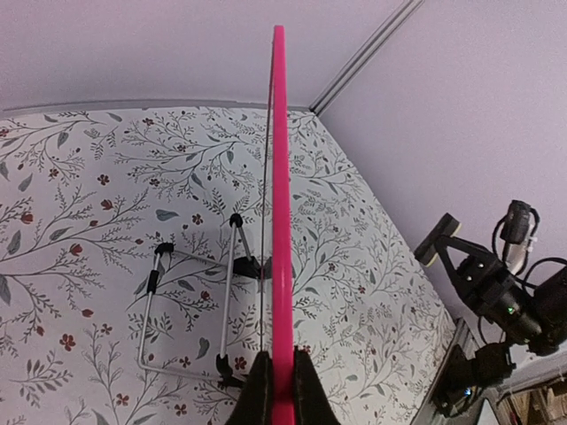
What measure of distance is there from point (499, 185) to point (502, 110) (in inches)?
6.97

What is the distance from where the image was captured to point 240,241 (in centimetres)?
43.3

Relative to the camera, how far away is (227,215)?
0.444 meters

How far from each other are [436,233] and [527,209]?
124 millimetres

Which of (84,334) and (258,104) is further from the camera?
(258,104)

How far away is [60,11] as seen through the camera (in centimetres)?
25.9

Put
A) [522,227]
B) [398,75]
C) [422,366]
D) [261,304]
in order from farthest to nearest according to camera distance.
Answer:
[398,75]
[422,366]
[261,304]
[522,227]

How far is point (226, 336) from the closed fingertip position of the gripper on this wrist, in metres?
0.270

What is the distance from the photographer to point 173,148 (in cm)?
45.5

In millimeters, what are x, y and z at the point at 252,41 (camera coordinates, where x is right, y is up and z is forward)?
(-55, 319, 513)

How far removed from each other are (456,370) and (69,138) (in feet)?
2.693

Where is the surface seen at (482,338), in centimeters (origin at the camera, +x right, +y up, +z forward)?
(56.6, -36.5, 66.5)

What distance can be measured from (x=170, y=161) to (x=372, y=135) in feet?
1.828

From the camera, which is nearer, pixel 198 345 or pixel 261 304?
pixel 198 345

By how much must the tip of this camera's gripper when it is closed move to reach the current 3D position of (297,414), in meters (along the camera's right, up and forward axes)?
(0.004, 0.001, -0.030)

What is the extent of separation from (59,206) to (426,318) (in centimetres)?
70.4

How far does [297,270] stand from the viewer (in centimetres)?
46.1

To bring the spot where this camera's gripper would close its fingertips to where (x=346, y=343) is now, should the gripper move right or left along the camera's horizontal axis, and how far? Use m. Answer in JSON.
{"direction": "right", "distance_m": 0.102}

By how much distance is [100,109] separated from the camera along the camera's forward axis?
41.0 centimetres

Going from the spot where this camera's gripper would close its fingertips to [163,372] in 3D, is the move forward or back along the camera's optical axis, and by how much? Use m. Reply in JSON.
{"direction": "forward", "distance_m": 0.178}

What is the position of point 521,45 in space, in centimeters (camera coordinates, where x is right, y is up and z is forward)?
(55.1, 37.4, 46.8)

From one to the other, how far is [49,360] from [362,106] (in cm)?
84.8

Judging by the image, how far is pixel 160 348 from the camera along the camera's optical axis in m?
0.286

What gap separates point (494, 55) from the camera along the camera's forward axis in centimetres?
51.9

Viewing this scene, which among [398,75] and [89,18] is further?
[398,75]

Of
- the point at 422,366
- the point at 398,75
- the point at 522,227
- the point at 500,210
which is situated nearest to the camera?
the point at 522,227

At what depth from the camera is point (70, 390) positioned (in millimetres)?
206
